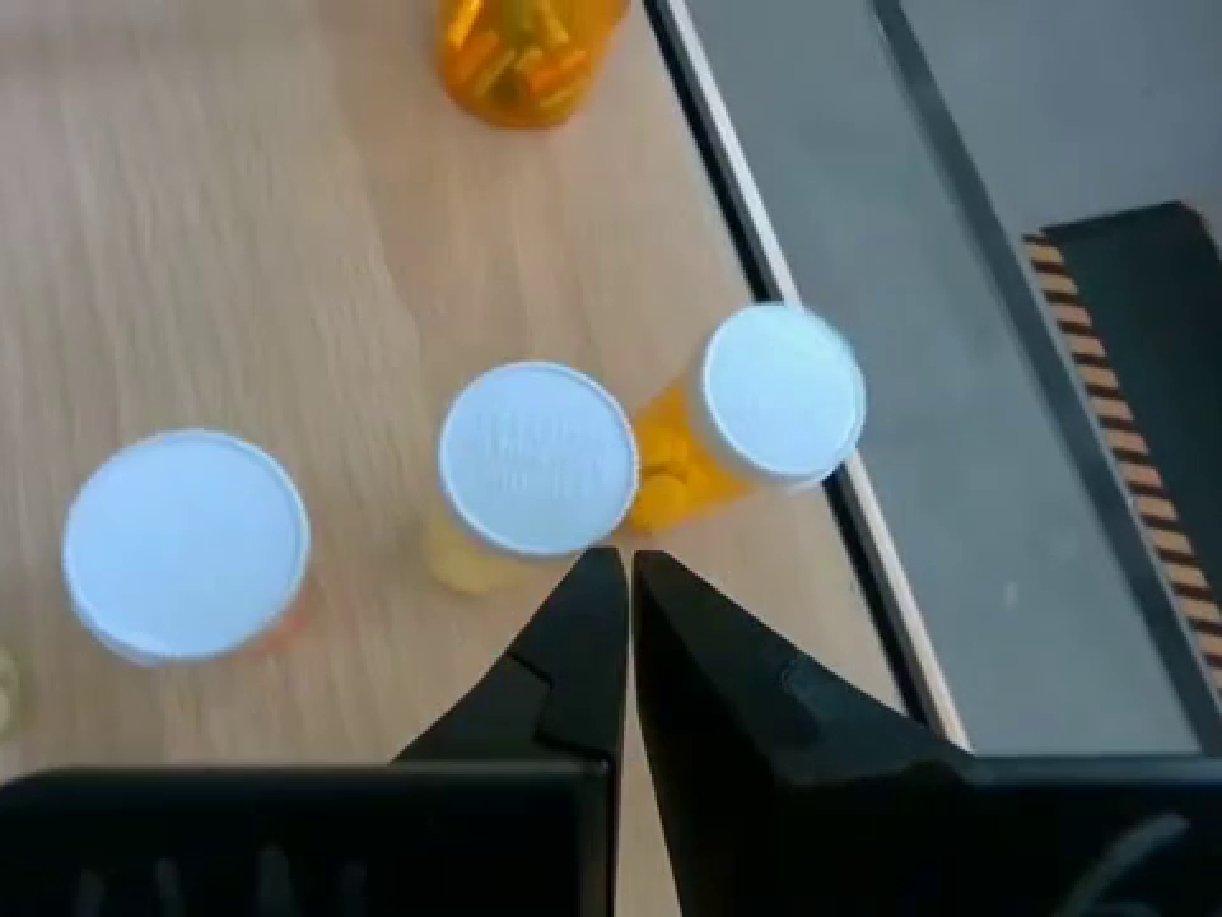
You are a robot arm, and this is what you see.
* **the white cap @ 189,523 grasp width:** 26 mm
